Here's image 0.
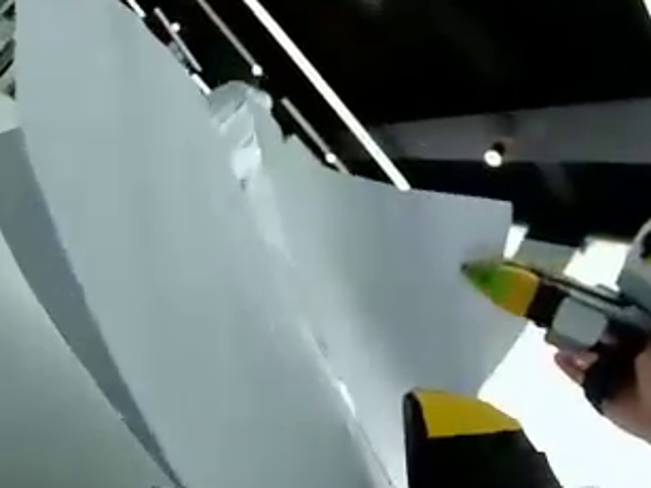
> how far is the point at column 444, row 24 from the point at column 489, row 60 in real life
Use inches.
15.5
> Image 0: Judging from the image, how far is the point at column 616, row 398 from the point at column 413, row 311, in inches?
6.9
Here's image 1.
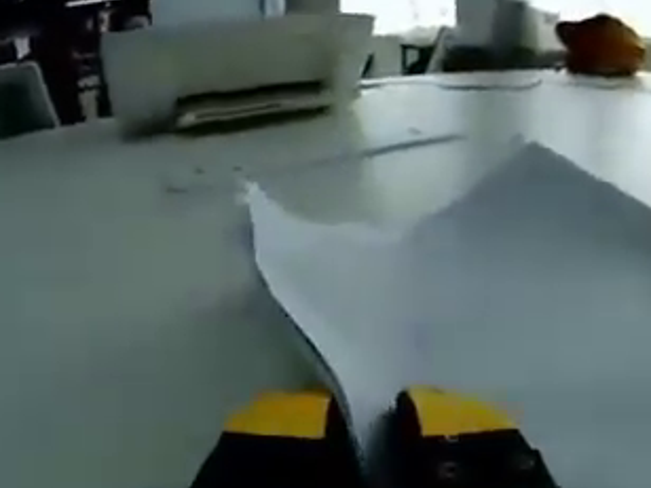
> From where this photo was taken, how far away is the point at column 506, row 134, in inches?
17.7
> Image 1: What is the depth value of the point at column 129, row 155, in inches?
18.6
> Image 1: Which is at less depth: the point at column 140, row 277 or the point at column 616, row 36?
point at column 140, row 277
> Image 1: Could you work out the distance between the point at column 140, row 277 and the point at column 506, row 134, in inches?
15.7
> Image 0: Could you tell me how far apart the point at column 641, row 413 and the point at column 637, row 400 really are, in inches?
0.4
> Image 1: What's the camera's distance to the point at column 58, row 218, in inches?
11.8
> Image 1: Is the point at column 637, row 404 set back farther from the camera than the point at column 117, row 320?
No.
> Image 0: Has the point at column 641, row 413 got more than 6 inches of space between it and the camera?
Yes.
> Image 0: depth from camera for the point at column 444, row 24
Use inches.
106.0
